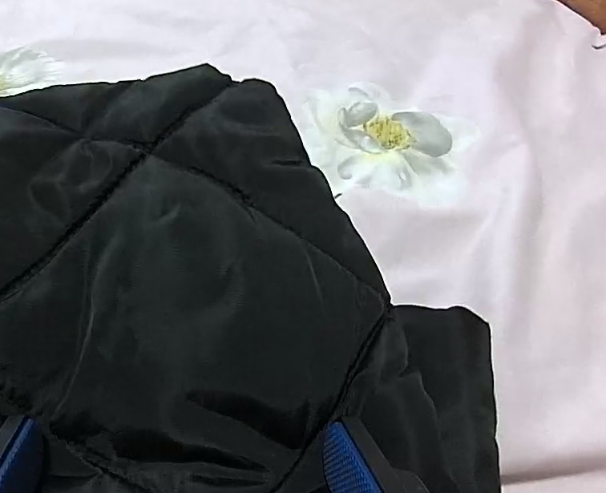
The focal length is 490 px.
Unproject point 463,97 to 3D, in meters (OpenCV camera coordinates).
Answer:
(0.110, -0.098, 0.305)

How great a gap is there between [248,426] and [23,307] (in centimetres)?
6.6

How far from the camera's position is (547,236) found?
227 millimetres

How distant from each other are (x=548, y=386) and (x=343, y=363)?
9.9cm

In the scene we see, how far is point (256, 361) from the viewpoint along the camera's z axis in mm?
120

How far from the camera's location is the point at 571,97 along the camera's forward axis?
333 millimetres

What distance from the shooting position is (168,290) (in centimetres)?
12.4

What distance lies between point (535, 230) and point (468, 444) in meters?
0.14

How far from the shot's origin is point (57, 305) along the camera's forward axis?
0.380ft

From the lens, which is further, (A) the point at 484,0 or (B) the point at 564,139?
(A) the point at 484,0

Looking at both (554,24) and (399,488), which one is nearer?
(399,488)

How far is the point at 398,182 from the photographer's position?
243 millimetres

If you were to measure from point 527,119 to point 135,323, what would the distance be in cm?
28.6

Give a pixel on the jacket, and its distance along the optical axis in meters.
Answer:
(26,260), 0.119 meters

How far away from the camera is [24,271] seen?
0.12 meters

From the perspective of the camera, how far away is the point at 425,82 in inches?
12.39

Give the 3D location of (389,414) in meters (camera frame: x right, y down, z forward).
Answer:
(0.024, 0.042, 0.122)

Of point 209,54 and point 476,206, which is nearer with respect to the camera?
point 476,206
